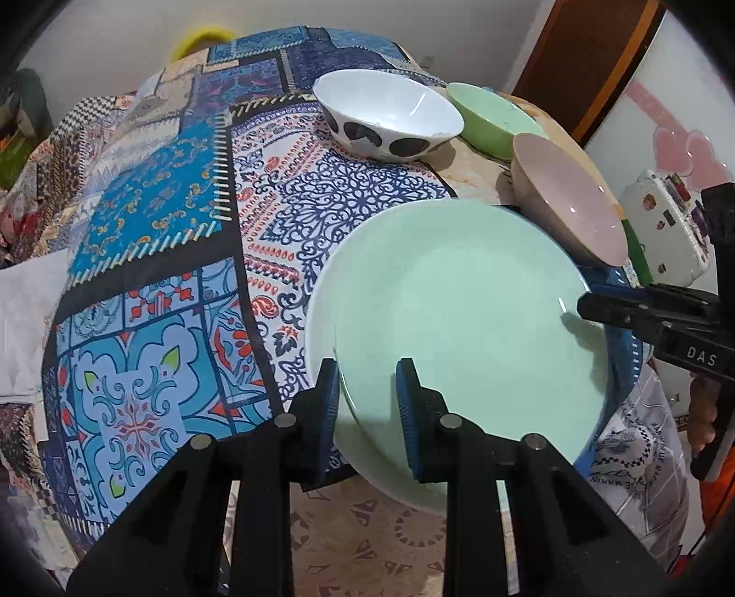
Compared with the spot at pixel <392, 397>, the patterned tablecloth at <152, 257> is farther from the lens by 48 mm.
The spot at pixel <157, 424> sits 122 mm from the camera.
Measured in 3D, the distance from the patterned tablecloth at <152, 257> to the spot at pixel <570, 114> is 2185 mm.
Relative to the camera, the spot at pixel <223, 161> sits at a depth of 216 mm.
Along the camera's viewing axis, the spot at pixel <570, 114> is 1212 mm out.
